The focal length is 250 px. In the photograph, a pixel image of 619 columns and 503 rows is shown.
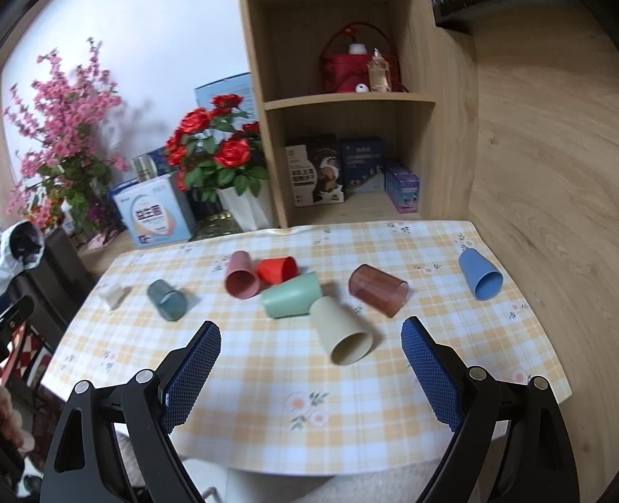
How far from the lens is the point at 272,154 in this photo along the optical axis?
22.19 inches

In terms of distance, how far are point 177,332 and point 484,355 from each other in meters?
0.58

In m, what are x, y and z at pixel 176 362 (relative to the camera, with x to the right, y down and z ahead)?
(-0.050, 0.041, 0.077)

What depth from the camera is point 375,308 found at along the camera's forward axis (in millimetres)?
444

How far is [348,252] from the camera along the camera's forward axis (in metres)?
0.59

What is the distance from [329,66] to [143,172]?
75.9 centimetres

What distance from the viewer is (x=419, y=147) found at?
641mm

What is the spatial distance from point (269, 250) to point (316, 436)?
45.9 centimetres

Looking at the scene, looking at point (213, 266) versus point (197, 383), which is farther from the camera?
point (213, 266)

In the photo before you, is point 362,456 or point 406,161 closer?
point 362,456

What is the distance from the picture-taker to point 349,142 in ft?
2.63

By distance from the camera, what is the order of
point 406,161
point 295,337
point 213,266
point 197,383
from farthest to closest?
point 406,161 → point 213,266 → point 295,337 → point 197,383

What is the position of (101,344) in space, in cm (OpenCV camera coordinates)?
(-50.2, 22.0, 41.7)

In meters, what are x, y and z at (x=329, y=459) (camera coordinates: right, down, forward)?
(0.026, 0.266, 0.240)

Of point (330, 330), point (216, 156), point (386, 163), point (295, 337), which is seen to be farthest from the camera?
point (386, 163)

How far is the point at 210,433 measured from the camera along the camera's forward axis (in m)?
0.28

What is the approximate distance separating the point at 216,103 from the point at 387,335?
0.64 m

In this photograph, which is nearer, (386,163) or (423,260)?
(423,260)

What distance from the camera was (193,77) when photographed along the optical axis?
0.72 meters

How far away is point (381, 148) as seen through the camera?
0.81m

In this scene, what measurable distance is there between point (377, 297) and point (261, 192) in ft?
1.35

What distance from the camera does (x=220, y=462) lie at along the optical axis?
23.8 cm

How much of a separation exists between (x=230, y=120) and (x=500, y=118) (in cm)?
63.7
